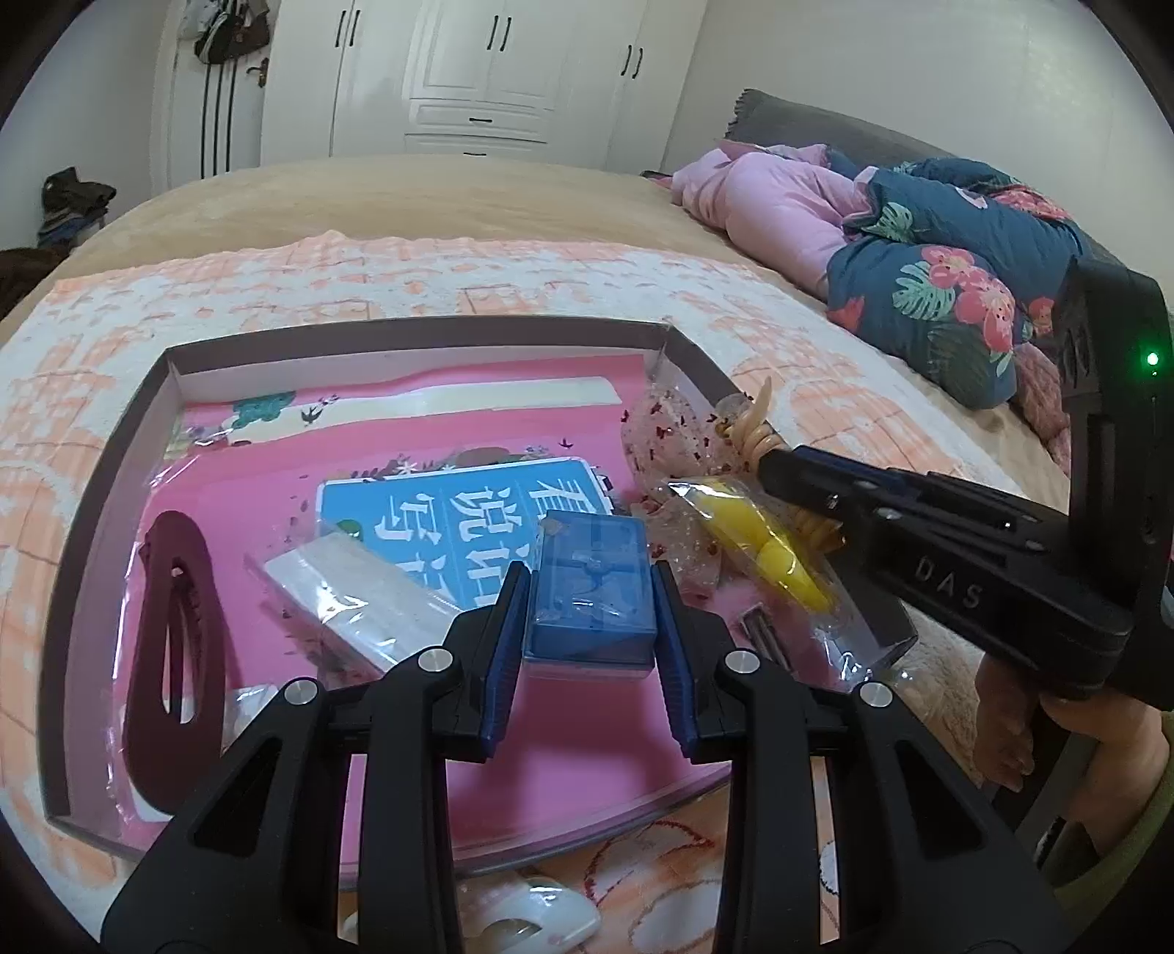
Q1. i need to know: does the blue card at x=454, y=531 go farther from the camera or closer to the camera when it's moved to the small blue box at x=593, y=614?
A1. Closer

Q2. Is the small blue box at x=593, y=614 too wide for a 6.3 cm grip? (Y/N)
A2. N

